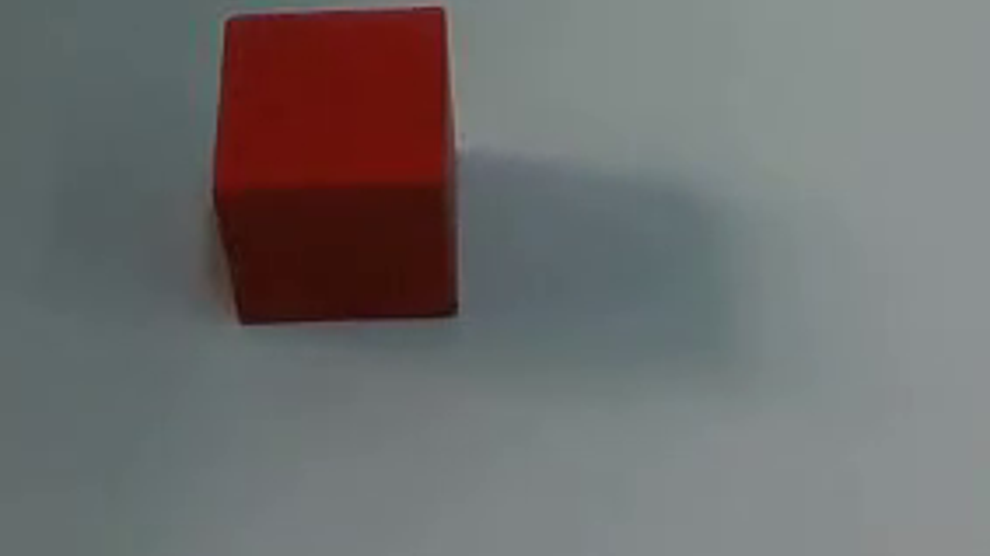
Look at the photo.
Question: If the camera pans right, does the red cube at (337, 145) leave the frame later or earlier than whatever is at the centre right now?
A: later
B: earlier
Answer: B

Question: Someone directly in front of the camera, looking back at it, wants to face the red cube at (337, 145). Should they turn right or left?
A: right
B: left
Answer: A

